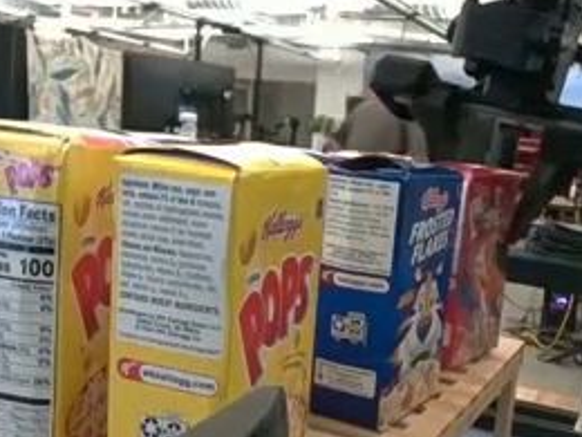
- Can you tell how much farther the camera is from the spot at (448, 93) than from the spot at (258, 202)? Report lengths in mm. Roughly is fine.
= 250
- Estimate the camera's range to the spot at (1, 61). Report lengths in mm. Roughly is fine.
= 5490
- Which one's nearer, the spot at (186, 249) or the spot at (251, 10)?
= spot at (186, 249)
- What's the length of the vector from the spot at (166, 34) to the spot at (448, 93)? Report lengths in mm. Roughly is fine.
= 5181
